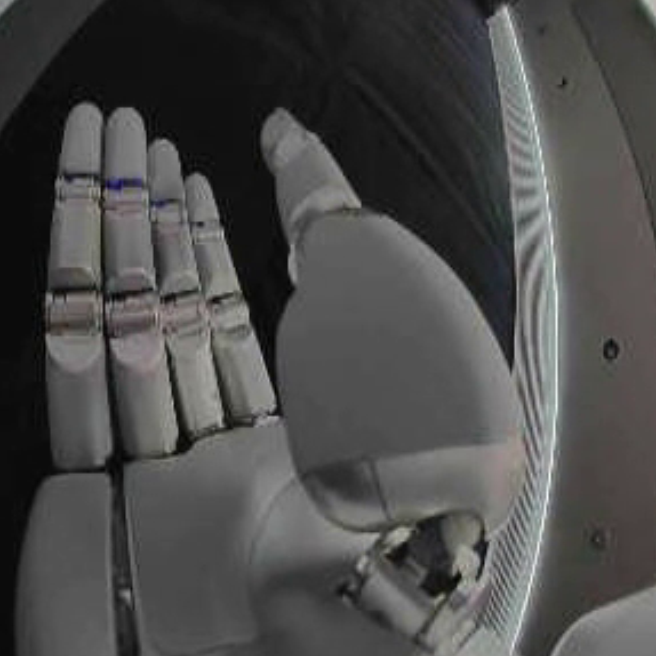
<question>The spot at pixel 408,101 is how far from the camera (cm)? Roughly is fine.</question>
<answer>116</answer>
<question>Determine whether the spot at pixel 382,110 is located at a distance greater than 130 cm from the camera. Write 1 for yes and 0 for no.</question>
<answer>0</answer>
<question>Need depth of the spot at pixel 504,225 from the camera. In cm, please. Roughly is fine.</question>
<answer>168</answer>
<question>Say the depth of the spot at pixel 412,161. In cm, please. Roughly is fine.</question>
<answer>114</answer>
